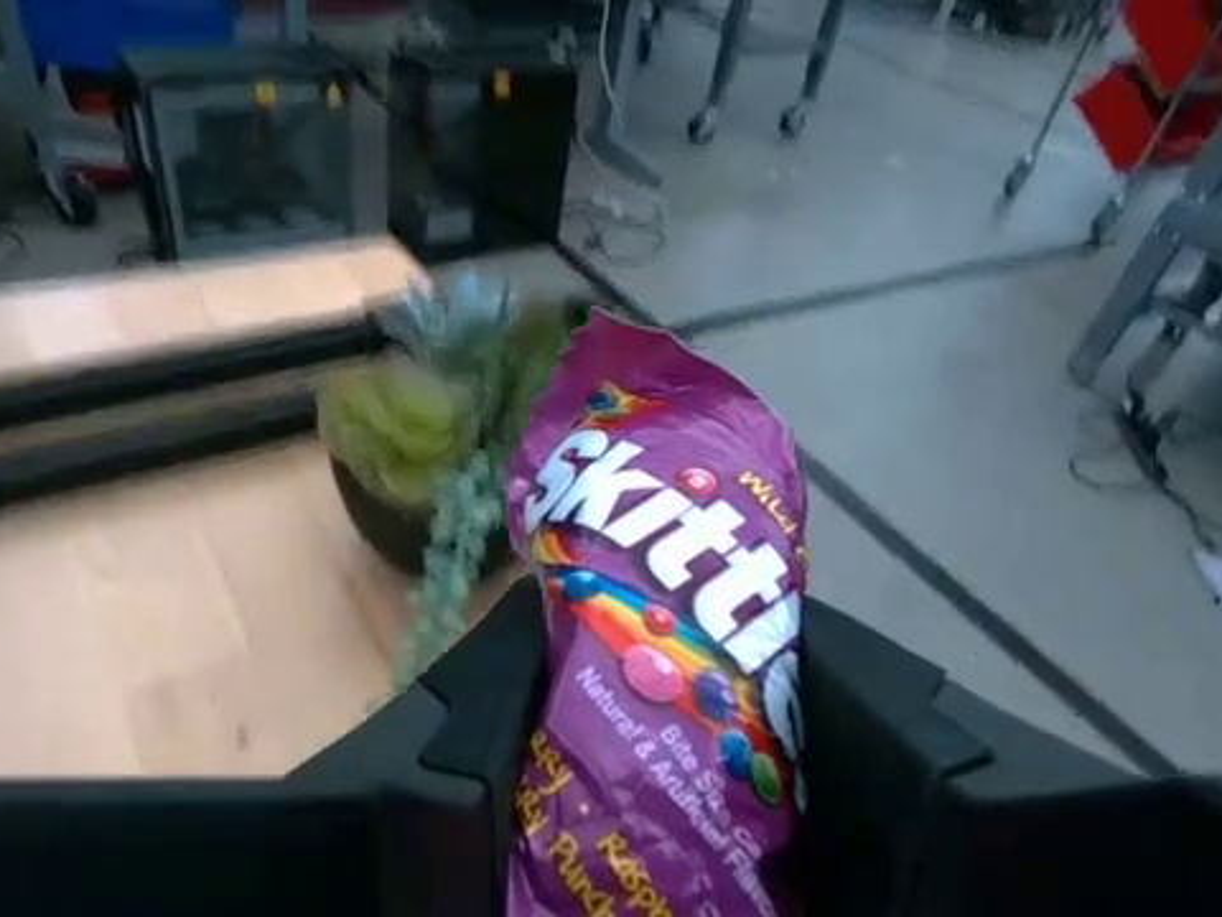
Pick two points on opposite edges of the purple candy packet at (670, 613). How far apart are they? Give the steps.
Real span ≈ 2.7 cm
Edge pixels: (545, 613), (799, 615)
Span in pixels = √((799 − 545)² + (615 − 613)²) = 254 px
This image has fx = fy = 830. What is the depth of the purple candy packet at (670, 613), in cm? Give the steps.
Distance = focal length × real span / span in pixels = 830 × 2.7 / 254 = 8.8 cm
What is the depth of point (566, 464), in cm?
10.3
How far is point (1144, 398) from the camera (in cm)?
230.6
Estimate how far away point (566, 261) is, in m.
2.542
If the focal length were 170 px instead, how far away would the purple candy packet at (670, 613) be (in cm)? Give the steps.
Distance = focal length × real span / span in pixels = 170 × 2.7 / 254 = 1.8 cm
